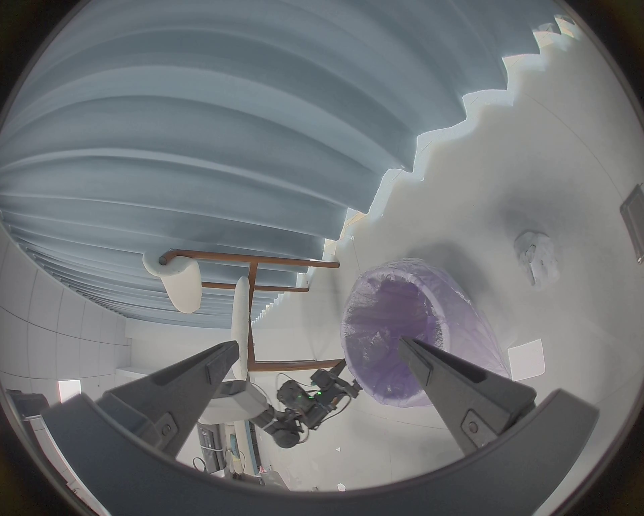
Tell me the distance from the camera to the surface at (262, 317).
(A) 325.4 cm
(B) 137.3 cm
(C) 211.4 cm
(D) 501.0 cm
(C) 211.4 cm
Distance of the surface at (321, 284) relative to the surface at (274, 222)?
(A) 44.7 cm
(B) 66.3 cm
(A) 44.7 cm
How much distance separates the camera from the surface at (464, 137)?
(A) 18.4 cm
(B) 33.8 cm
(B) 33.8 cm
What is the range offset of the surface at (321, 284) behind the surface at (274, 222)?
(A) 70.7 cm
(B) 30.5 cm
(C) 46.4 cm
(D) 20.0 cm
(B) 30.5 cm
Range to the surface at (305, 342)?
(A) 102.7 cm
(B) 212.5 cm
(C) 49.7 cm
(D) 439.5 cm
(A) 102.7 cm
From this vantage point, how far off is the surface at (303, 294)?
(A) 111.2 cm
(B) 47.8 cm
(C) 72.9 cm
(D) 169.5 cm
(A) 111.2 cm
